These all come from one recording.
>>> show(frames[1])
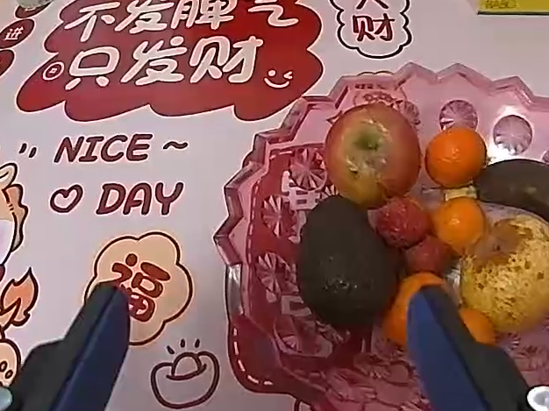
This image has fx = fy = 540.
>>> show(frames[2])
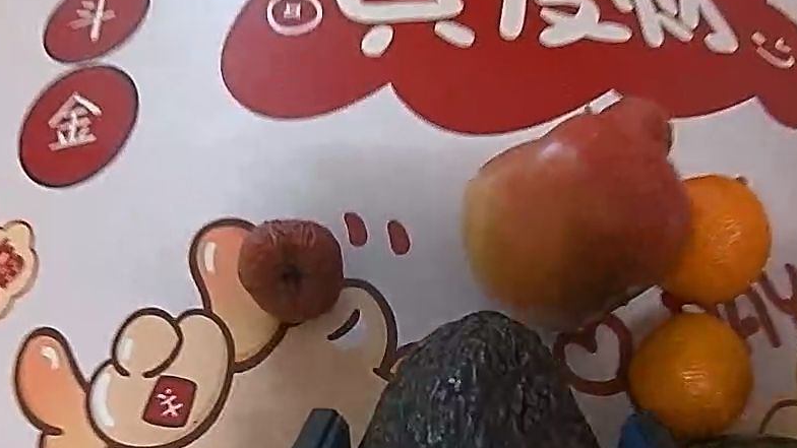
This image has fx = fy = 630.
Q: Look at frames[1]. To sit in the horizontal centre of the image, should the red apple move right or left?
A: left
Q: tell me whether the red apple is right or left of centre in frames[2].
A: right
